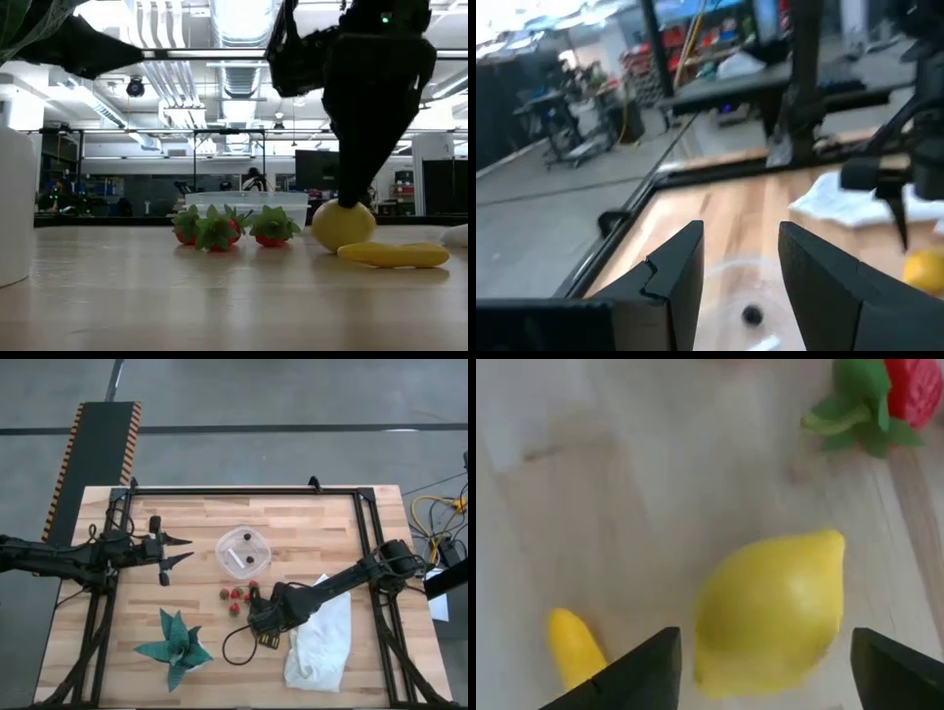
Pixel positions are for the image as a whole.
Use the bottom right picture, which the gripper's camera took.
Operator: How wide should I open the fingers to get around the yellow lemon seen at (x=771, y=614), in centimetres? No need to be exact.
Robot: 4 centimetres
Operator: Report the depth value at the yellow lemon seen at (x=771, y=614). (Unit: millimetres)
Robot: 106 millimetres
